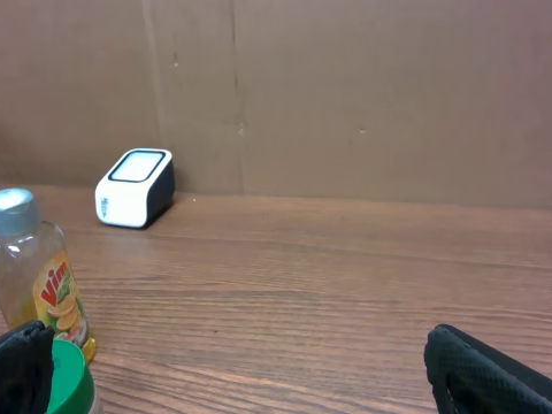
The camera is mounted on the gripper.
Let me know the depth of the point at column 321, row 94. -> 57.3 cm
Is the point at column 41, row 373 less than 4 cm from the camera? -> no
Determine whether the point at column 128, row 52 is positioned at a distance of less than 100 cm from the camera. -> yes
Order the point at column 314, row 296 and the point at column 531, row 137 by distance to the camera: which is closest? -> the point at column 314, row 296
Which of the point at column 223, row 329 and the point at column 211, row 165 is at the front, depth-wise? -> the point at column 223, row 329
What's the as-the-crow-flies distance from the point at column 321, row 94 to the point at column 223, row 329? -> 37.9 cm
